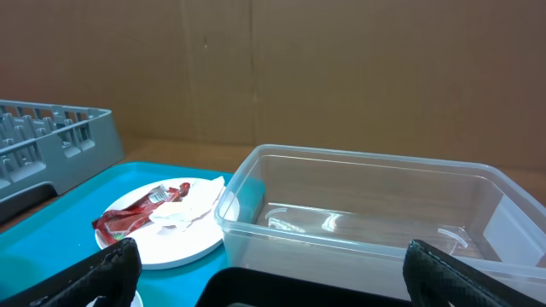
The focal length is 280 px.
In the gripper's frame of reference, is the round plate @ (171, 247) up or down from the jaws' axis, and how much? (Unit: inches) 7.1 inches down.
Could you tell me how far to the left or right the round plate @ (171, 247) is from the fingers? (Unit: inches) 4.9 inches to the left.
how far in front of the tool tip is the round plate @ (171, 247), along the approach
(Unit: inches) Approx. 7.5 inches.
